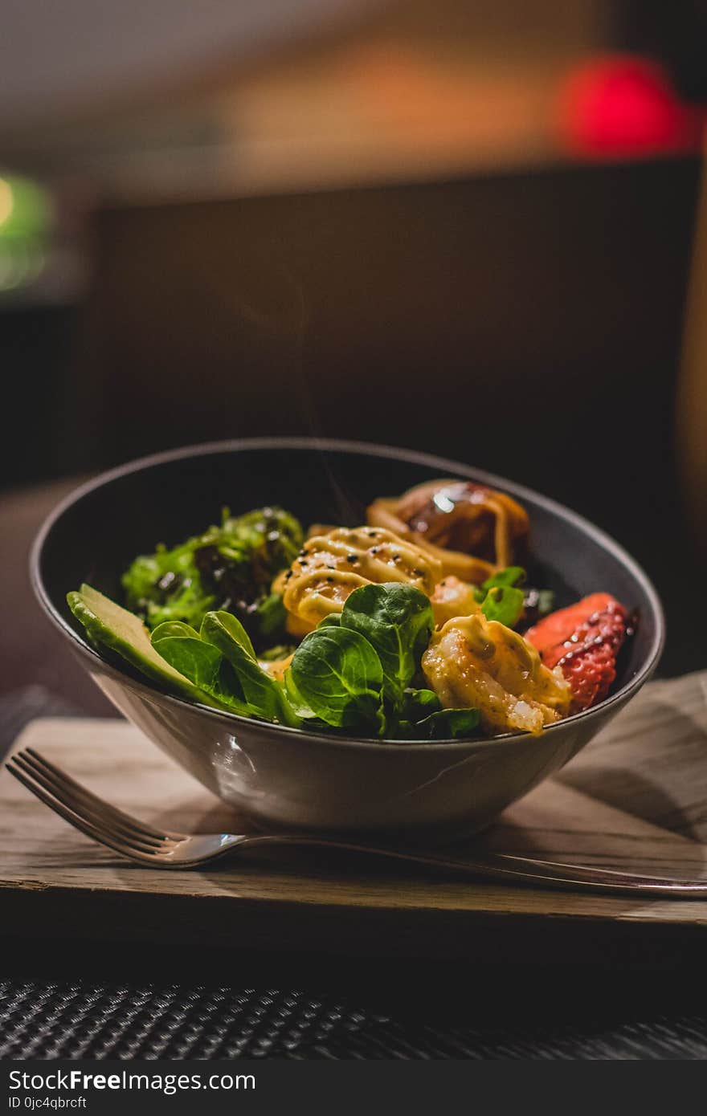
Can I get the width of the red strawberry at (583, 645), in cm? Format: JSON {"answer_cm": 3.6}
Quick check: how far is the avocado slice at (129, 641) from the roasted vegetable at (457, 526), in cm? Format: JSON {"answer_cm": 15.3}
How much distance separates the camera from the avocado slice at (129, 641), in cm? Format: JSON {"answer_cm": 45.4}
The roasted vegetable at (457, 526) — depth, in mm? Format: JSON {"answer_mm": 563}
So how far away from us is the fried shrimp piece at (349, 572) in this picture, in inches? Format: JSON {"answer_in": 19.2}
